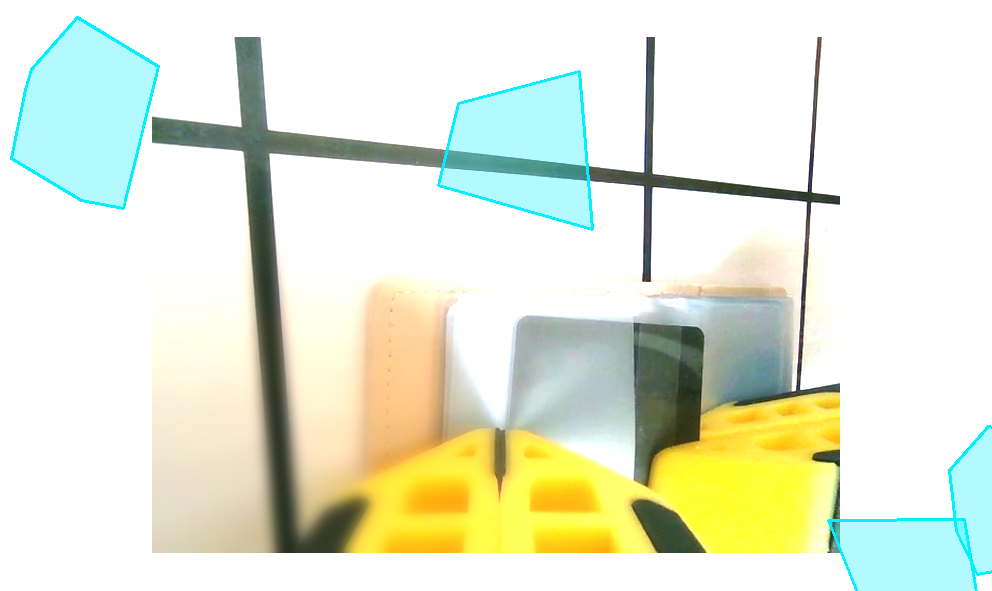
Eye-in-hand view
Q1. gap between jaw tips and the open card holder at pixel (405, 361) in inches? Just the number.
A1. 1.2

